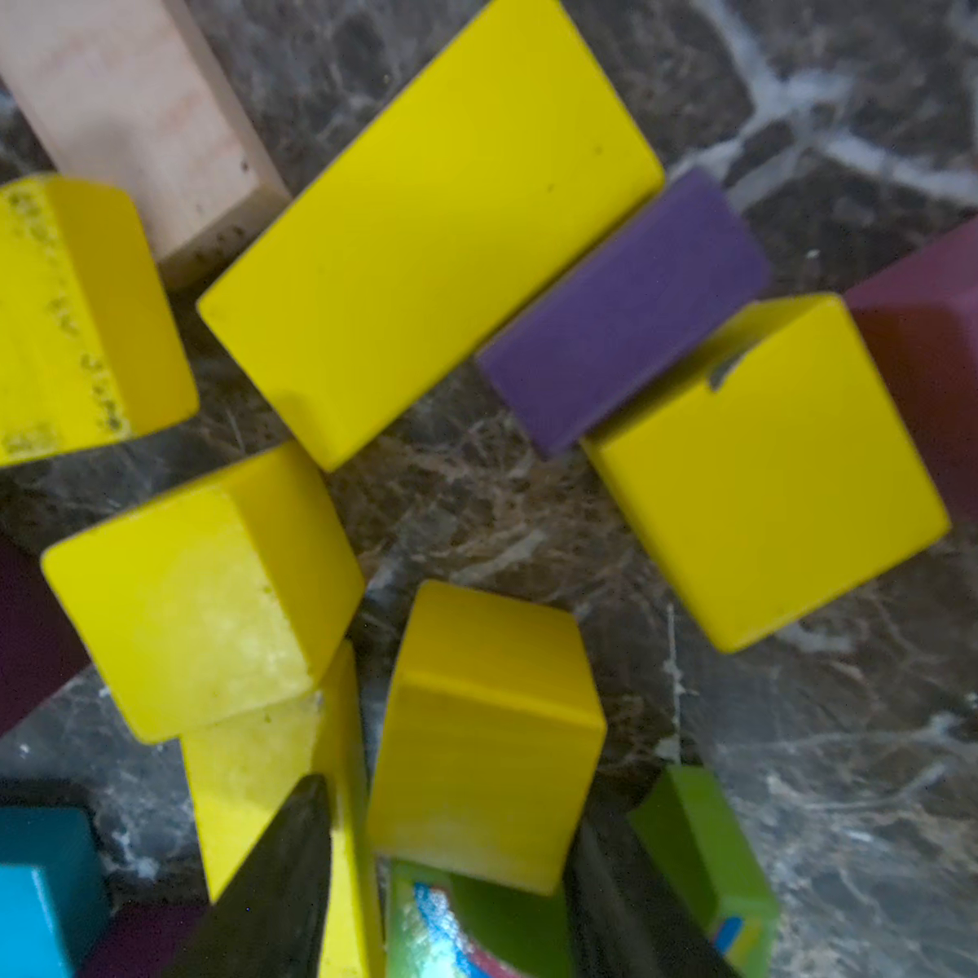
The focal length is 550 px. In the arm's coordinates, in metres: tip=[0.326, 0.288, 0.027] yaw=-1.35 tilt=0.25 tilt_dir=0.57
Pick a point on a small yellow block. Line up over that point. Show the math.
Small yellow block: pixel (483, 729)
Where the gripper would land: (448, 797)
Offset right in the image ≈ 0.006 m
Offset up in the image ≈ 0.021 m
Image right, in the arm's axes = (cos(yaw), sin(yaw)) = (cos(-1.35), sin(-1.35)) = (0.219, -0.976)
Image up, in the arm's axes = (-sin(yaw), cos(yaw)) = (0.976, 0.219)
Move = offset right × image right + offset up × image up = 0.006 × (0.219, -0.976) + 0.021 × (0.976, 0.219) = (0.022, -0.001) m
Target = tip + move = (0.326, 0.288) + (0.022, -0.001) = (0.348, 0.287) m
Distance to move = √(0.022² + (-0.001)²) = 0.022 m
Already lined up (within 0.02 m)? 0.022 ≥ 0.02, so no
